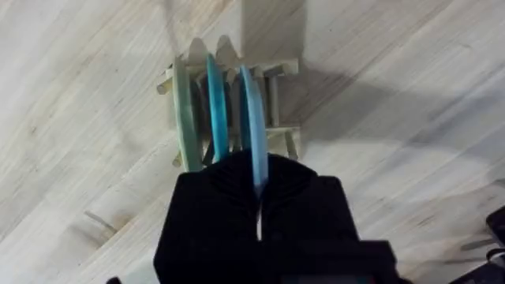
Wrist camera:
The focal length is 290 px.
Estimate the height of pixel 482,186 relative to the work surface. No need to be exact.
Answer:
0cm
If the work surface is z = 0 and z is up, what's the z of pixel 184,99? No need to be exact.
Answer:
9cm
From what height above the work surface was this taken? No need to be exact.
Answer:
29cm
